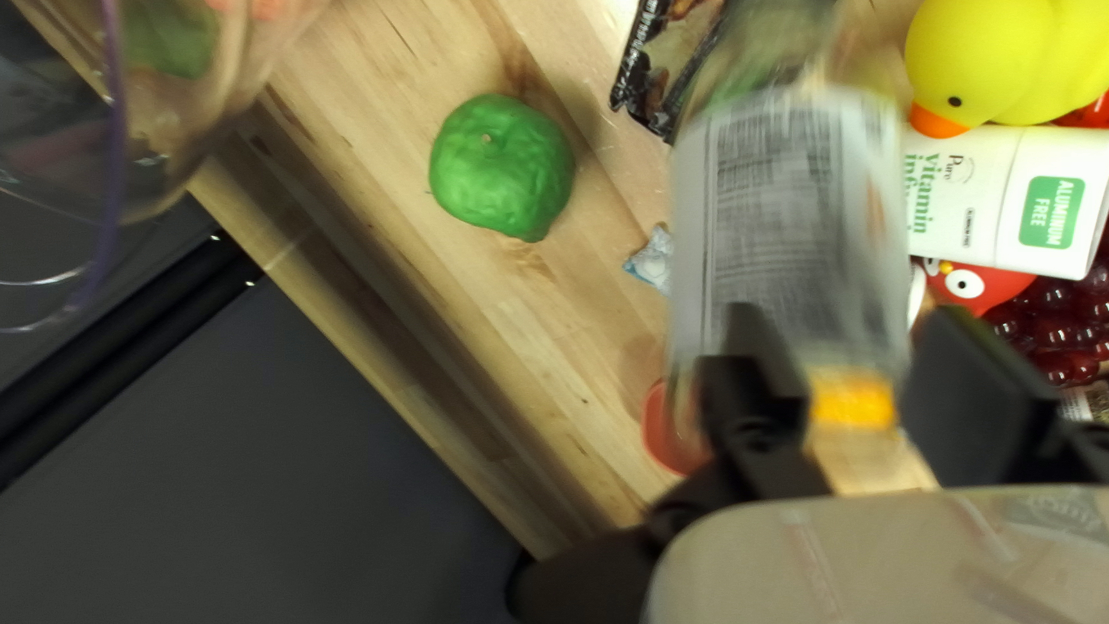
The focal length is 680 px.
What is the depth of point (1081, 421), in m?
0.115
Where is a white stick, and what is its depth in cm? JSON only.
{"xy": [1005, 202], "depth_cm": 26.3}
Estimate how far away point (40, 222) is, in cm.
45.0
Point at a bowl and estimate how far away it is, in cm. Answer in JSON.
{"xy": [70, 191], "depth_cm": 45.9}
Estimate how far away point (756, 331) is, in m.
0.136
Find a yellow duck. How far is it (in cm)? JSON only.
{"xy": [1023, 59], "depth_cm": 22.6}
